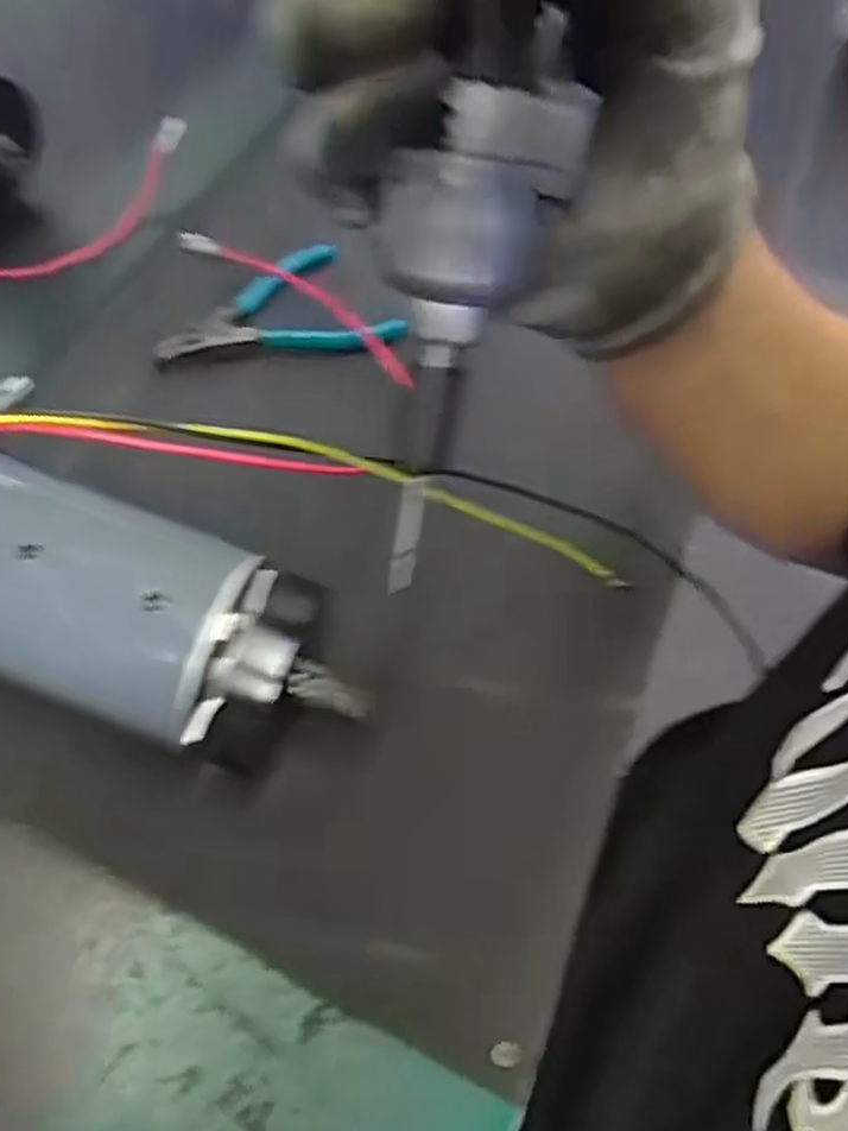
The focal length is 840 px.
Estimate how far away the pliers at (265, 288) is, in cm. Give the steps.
Opposite edges: (154, 347), (408, 332)
True size across the view ≈ 14.1 cm
Size in the image = √((408 − 154)² + (347 − 332)²) = 254 px
Depth = focal length × true size / size in the image = 840 × 14.1 / 254 = 46.6 cm
